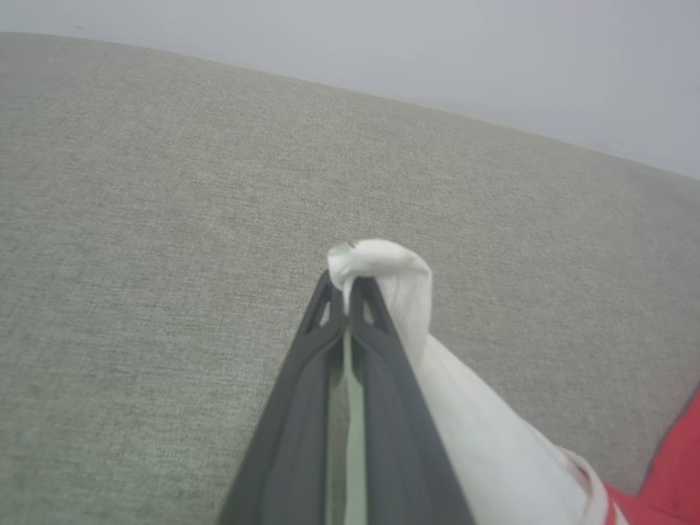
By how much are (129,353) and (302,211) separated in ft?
0.376

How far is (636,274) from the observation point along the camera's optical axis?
244mm

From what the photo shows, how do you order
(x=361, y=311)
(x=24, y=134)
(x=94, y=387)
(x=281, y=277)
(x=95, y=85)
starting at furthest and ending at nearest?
(x=95, y=85) > (x=24, y=134) > (x=281, y=277) > (x=94, y=387) > (x=361, y=311)

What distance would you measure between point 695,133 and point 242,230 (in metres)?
0.774

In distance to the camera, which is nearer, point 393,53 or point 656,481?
point 656,481

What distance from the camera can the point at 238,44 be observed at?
491mm

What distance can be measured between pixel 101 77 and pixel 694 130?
0.839 metres

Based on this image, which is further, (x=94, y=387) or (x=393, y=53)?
(x=393, y=53)

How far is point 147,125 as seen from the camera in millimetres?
246

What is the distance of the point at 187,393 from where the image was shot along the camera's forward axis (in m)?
0.145

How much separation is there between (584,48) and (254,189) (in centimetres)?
53.4

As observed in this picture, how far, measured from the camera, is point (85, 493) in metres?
0.122

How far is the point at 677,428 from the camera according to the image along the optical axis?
17.7cm

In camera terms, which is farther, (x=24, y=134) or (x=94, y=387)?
(x=24, y=134)

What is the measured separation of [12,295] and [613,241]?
368 millimetres

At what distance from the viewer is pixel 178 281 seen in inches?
6.83

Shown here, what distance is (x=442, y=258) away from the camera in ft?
0.706

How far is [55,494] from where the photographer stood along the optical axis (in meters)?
0.120

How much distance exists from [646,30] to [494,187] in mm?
434

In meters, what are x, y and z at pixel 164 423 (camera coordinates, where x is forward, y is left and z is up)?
(0.138, 0.070, -0.061)

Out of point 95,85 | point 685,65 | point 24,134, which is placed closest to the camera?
point 24,134

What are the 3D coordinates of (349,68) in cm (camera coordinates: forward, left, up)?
(51.0, 0.1, 28.4)

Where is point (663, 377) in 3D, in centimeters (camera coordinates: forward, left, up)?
(19.4, -18.0, -6.7)
